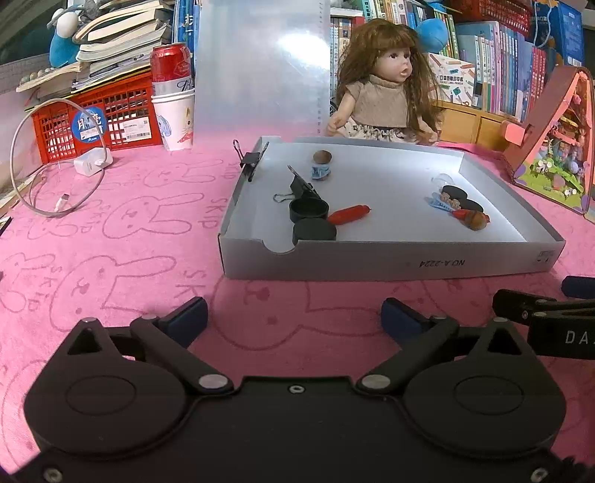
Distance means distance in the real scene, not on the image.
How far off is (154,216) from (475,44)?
0.649 meters

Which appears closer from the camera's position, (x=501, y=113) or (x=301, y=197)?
(x=301, y=197)

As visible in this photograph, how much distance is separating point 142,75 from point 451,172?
531mm

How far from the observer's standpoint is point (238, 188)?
0.222 meters

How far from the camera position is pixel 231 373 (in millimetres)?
126

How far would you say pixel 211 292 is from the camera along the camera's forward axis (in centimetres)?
17.0

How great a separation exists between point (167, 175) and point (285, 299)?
0.253 meters

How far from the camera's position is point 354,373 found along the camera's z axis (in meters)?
0.127

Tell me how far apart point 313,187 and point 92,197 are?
0.912 ft

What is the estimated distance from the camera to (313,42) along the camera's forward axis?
0.369m

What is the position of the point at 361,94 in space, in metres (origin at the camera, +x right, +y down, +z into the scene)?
(0.103, -0.223, 0.393)

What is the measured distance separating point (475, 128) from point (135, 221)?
24.36 inches

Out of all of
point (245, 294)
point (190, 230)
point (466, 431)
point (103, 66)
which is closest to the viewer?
point (466, 431)

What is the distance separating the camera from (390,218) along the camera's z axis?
245 mm

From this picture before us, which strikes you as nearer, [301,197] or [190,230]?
[190,230]

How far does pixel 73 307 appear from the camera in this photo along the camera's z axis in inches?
5.78

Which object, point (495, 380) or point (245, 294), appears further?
point (245, 294)

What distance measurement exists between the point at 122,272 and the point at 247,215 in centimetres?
11.1

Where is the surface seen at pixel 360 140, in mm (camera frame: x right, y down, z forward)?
(85, -124, 345)

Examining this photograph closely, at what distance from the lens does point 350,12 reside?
374 millimetres

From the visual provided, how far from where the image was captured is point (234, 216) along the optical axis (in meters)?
0.195

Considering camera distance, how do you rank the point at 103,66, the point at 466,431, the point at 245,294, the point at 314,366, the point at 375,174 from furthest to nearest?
the point at 103,66
the point at 375,174
the point at 245,294
the point at 314,366
the point at 466,431

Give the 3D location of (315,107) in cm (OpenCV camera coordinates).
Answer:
(2.9, -19.8, 40.2)
